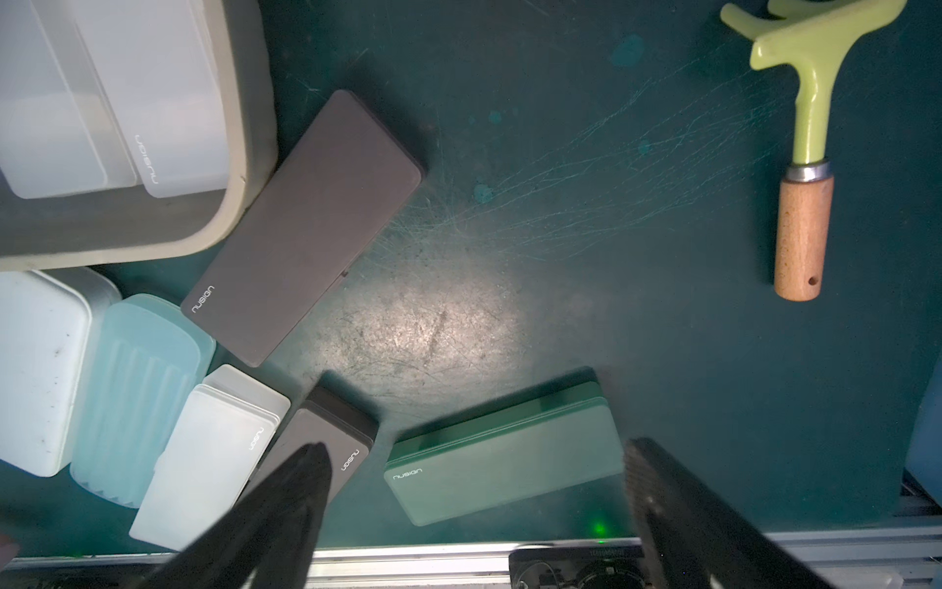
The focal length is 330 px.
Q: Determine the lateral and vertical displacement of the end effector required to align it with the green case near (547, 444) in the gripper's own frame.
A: Right: 2.5 in; down: 5.6 in
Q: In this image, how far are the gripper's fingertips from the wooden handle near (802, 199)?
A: Approximately 9.7 in
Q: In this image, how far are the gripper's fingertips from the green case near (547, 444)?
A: Approximately 7.9 in
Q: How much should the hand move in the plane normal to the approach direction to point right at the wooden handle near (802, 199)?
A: Right: 7.9 in; up: 1.6 in
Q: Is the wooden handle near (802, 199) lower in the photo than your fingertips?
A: No
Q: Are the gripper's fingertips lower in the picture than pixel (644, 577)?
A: No
